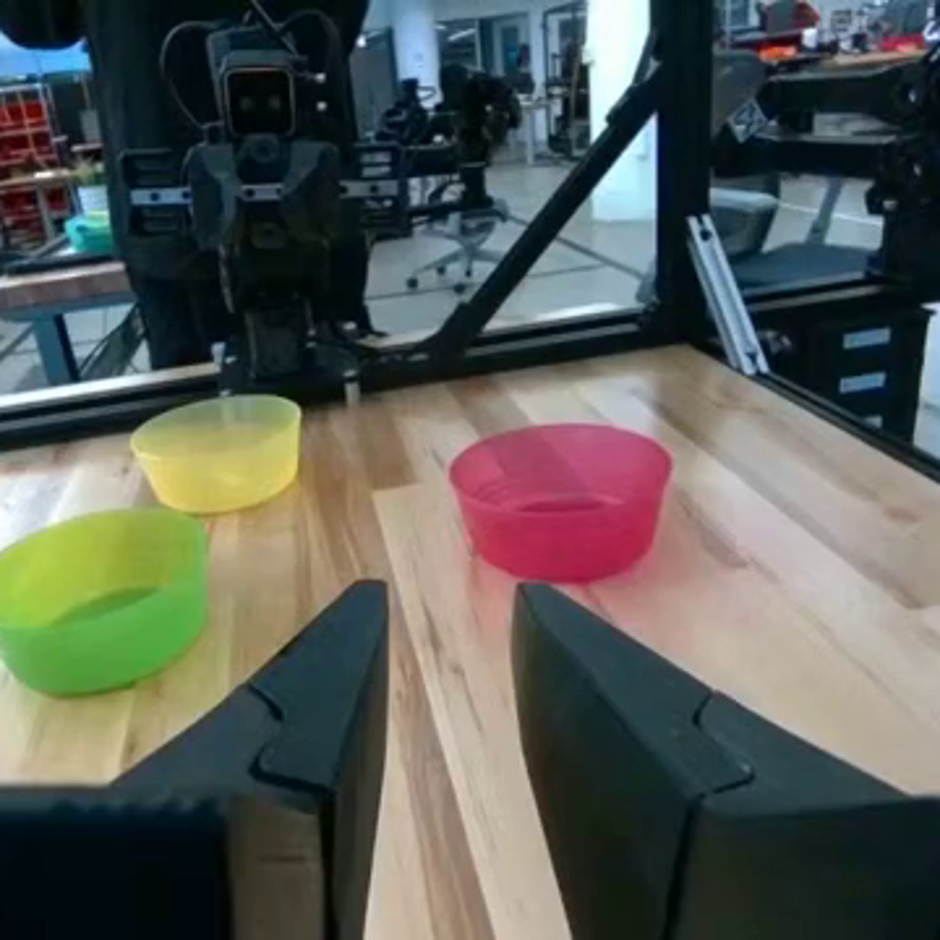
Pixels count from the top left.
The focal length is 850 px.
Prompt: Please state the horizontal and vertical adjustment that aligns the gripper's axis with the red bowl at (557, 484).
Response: 9.3 cm to the right and 12.5 cm down

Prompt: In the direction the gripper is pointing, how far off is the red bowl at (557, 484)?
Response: 38.9 cm

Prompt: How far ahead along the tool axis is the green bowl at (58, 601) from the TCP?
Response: 31.2 cm

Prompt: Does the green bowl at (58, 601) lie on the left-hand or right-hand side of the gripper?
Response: left

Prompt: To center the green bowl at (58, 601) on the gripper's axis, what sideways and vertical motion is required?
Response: 19.0 cm to the left and 16.5 cm down

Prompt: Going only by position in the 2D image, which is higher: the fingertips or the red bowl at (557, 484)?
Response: the red bowl at (557, 484)

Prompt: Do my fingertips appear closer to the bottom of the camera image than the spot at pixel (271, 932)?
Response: no

